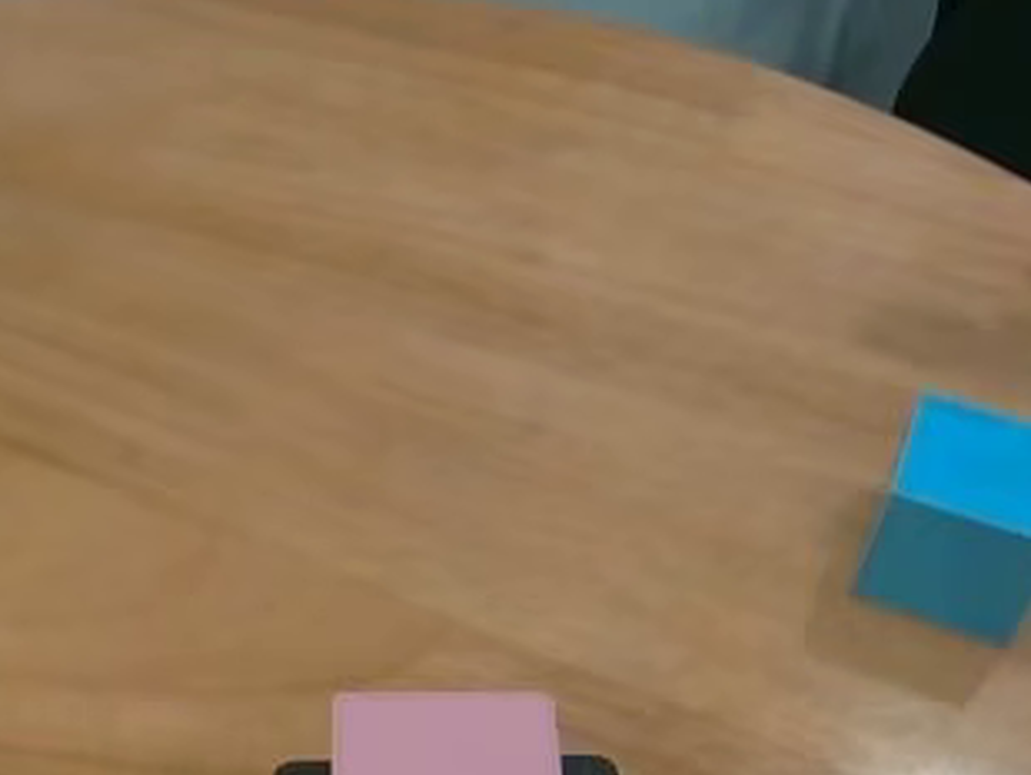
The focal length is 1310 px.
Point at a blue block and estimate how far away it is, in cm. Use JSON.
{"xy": [972, 527], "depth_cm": 23.0}
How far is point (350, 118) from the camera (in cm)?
37.4
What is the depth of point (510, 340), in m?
0.31
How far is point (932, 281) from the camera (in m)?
0.32
